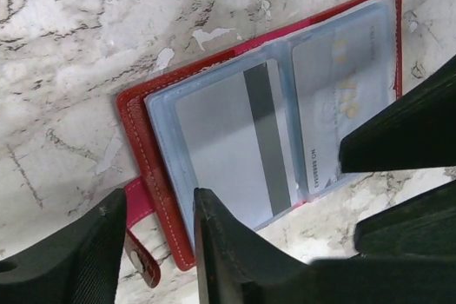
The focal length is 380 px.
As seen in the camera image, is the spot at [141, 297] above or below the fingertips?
below

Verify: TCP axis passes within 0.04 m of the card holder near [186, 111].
yes

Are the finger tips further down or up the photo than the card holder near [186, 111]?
down

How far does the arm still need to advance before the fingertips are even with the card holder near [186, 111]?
0.037 m

